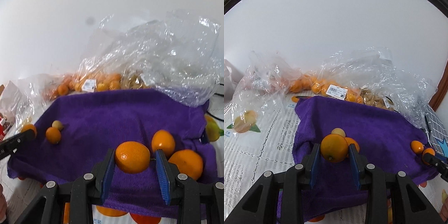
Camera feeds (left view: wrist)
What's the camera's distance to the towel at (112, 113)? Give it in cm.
26.3 centimetres
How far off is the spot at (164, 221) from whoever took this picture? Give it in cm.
9.1 centimetres
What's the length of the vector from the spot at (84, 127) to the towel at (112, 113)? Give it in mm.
64 millimetres
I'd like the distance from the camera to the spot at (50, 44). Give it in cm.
43.3 centimetres
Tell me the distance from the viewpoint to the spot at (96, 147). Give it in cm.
20.1 centimetres
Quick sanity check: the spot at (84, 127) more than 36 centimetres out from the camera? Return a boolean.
False
